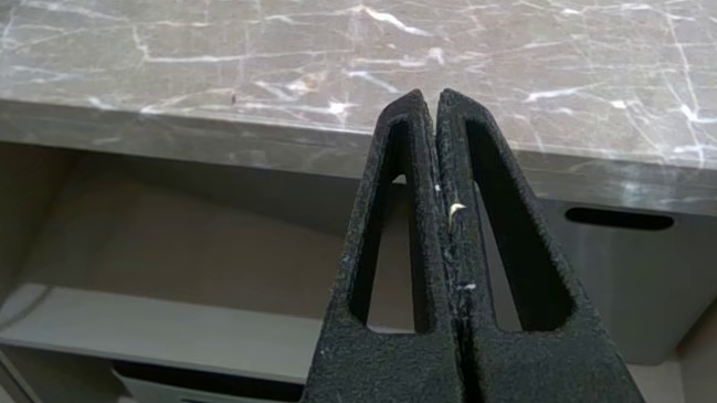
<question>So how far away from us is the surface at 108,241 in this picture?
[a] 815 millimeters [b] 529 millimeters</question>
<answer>a</answer>
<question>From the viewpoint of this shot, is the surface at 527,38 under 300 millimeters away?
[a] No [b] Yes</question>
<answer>a</answer>
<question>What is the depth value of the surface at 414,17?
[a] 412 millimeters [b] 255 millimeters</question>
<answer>a</answer>
